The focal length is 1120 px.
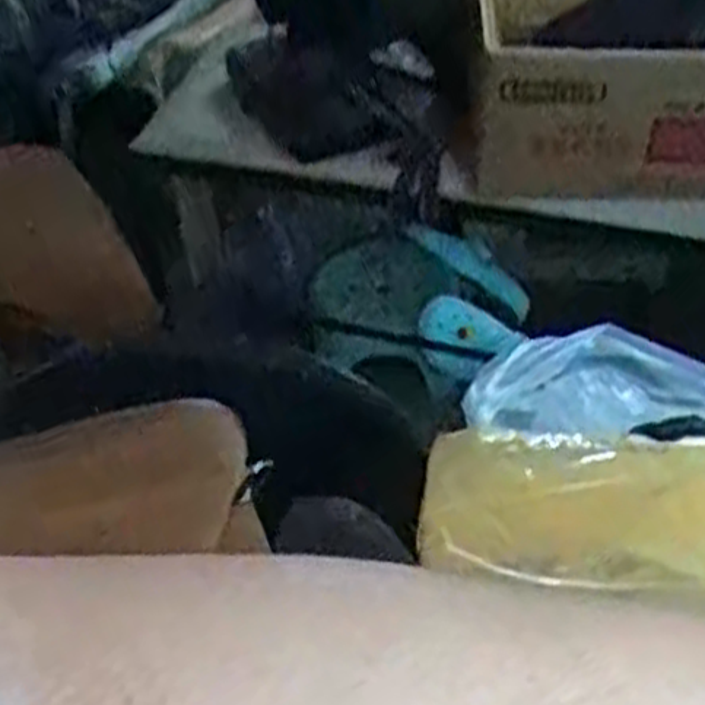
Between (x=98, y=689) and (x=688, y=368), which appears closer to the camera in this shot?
(x=98, y=689)

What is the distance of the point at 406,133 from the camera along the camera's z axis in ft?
4.439

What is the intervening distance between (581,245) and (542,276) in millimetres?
104

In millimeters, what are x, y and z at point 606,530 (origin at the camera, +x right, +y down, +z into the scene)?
(119, 84, 521)

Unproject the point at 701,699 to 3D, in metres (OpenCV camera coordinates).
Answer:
(0.075, 0.075, 0.237)

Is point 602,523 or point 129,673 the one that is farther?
point 602,523

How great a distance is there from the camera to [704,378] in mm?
611

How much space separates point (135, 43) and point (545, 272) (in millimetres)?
835

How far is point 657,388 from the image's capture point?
0.622 m

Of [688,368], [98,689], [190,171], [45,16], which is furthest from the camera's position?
[45,16]

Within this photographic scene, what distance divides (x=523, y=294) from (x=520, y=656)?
1958mm

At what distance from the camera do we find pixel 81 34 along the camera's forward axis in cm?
206.7

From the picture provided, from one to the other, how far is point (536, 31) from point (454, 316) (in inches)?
19.13

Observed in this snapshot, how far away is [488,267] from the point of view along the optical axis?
2.072 m

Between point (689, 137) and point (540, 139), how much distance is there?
162 mm

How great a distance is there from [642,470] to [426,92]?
2.948ft

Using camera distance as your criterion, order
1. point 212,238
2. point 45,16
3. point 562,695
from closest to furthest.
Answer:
point 562,695, point 212,238, point 45,16

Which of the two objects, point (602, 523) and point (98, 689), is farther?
point (602, 523)

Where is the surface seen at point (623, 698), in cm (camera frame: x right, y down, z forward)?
(5.7, 7.2, 23.0)

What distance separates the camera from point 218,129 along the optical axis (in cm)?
165.2

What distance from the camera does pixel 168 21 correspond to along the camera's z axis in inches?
76.54

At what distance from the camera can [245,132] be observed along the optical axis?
1.678 metres

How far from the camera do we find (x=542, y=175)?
1278mm
